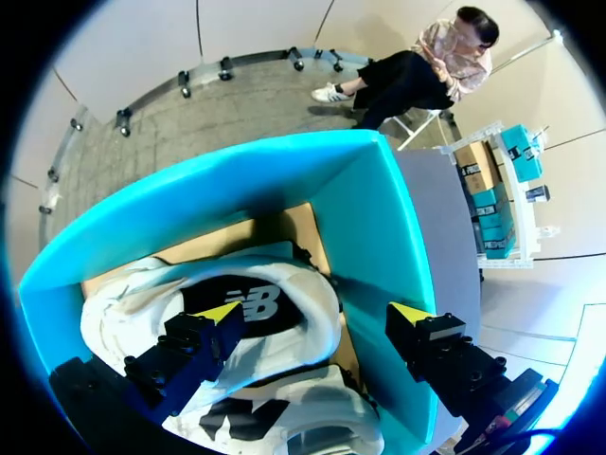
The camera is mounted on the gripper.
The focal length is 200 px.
<question>If I'm looking through this camera, how far away is the point at x=354, y=63? Reply in plain English.</question>
<answer>Roughly 1273 mm.</answer>
<question>The point at x=472, y=187 and the point at x=258, y=250: which one is nearer to the camera? Reply in plain English.</question>
<answer>The point at x=258, y=250 is nearer the lens.</answer>
<question>Which is at less depth: the point at x=325, y=64 or the point at x=190, y=98? Reply in plain English.</question>
<answer>Closer: the point at x=190, y=98</answer>
<question>Tell me which of the point at x=174, y=90 and the point at x=309, y=68 is more distant from the lens. Reply in plain English.</question>
<answer>The point at x=309, y=68 is the farther one.</answer>
<question>How distant is the point at x=309, y=68 from the point at x=354, y=63? Reply in plain English.</question>
<answer>Roughly 478 mm in a straight line.</answer>
<question>Distance, the point at x=174, y=90 to the point at x=325, y=64? Reply in plain English.</question>
<answer>Around 1172 mm, point to point.</answer>
